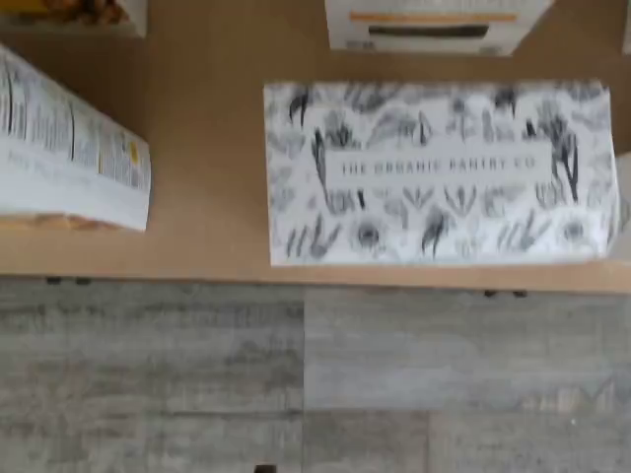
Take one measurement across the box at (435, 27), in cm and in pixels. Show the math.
Actual span ≈ 11.8 cm
Edges: (328, 27), (532, 27)
Span in pixels = 532 - 328 = 204 px
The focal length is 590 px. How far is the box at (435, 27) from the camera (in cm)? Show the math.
Distance = focal length · actual span / span in pixels = 590 · 11.8 / 204 = 34.1 cm
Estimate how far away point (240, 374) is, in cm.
46.5
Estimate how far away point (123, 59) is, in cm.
40.0
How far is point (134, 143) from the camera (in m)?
0.36
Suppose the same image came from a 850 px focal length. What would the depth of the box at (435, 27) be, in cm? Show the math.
Distance = focal length · actual span / span in pixels = 850 · 11.8 / 204 = 49.2 cm
